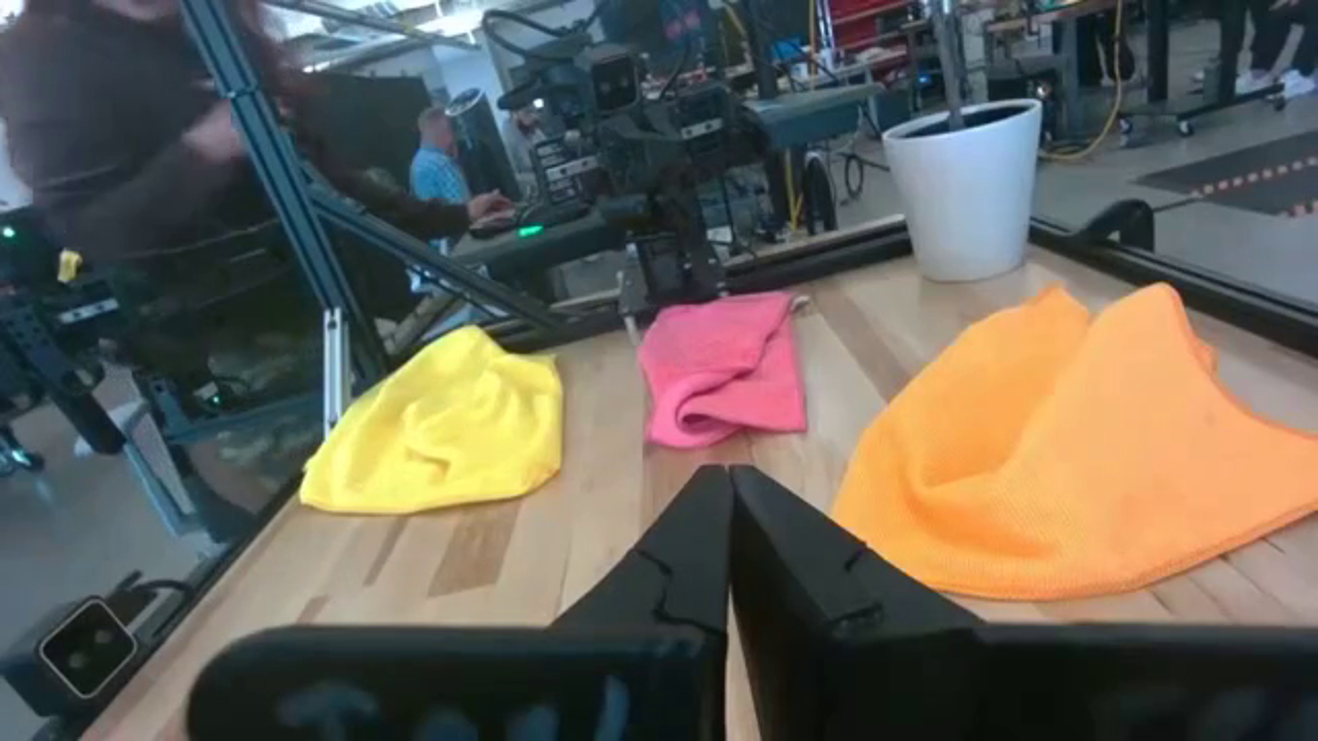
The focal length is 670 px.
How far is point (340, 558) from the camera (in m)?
0.463
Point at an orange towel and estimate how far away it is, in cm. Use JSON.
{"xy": [1067, 470], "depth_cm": 30.0}
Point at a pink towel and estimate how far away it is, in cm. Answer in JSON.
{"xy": [715, 348], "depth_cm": 60.4}
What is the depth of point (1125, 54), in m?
4.303
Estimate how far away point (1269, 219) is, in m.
2.582
